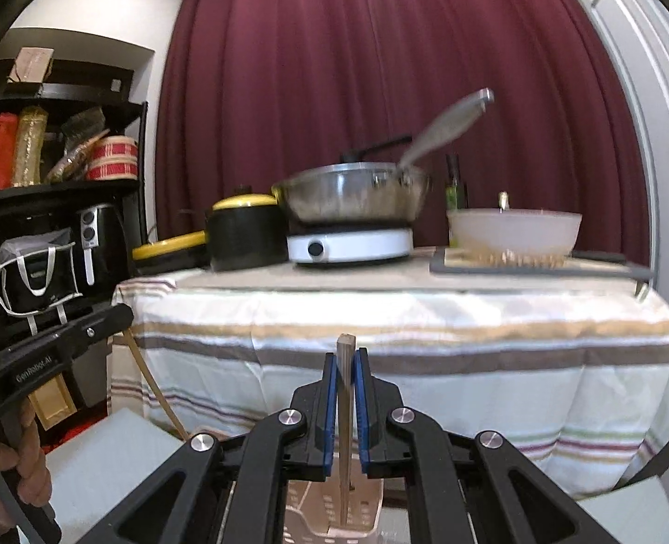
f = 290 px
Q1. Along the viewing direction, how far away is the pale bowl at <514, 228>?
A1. approx. 0.315 metres

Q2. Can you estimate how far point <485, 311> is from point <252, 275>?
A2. approx. 0.442 metres

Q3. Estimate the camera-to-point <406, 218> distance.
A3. approx. 0.496 metres

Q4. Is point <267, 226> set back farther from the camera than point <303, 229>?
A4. yes

